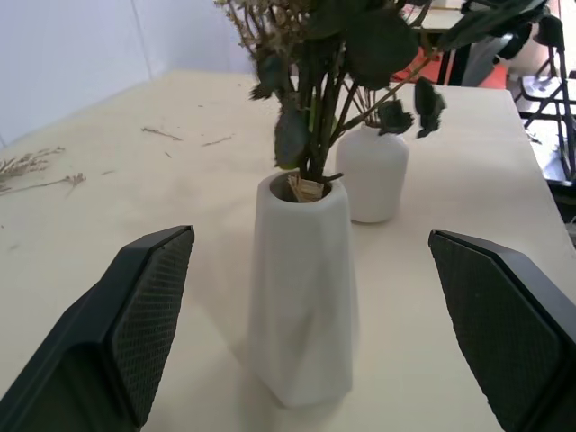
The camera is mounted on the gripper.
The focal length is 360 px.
Grasp planning: width of the tall vase? Answer in centimetres. Answer: approximately 5.7 centimetres
What's the z-distance of the tall vase from the camera? Answer in centimetres. Answer: approximately 17.8 centimetres
